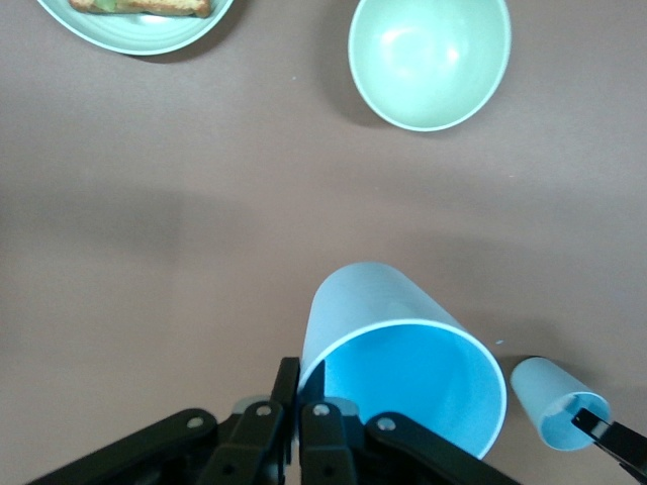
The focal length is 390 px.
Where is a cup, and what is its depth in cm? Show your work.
Position in the image: (551, 394)
Edges: (537, 428), (573, 377)
Size in the image = sqrt((573 - 537)**2 + (428 - 377)**2) = 62 px
True size ~ 6.8 cm
Distance = focal length * true size / size in the image = 390 * 6.8 / 62 = 42.8 cm
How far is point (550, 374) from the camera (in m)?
0.441
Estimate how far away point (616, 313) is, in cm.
47.1
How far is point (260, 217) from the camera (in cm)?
41.4
